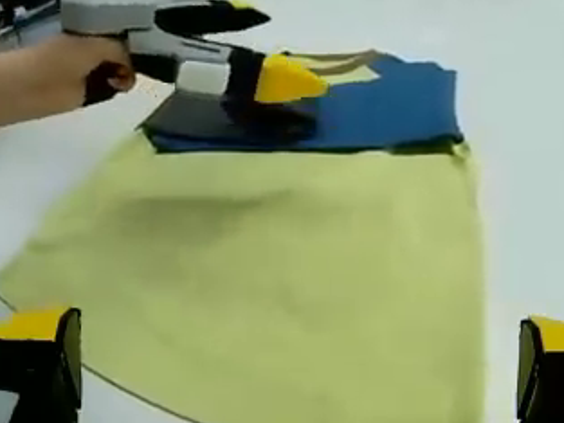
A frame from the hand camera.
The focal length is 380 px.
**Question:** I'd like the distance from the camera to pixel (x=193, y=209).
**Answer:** About 301mm.

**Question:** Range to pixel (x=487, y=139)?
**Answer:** About 295mm.

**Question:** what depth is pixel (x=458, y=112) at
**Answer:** About 332mm.

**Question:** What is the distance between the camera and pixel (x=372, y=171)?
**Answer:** About 295mm.

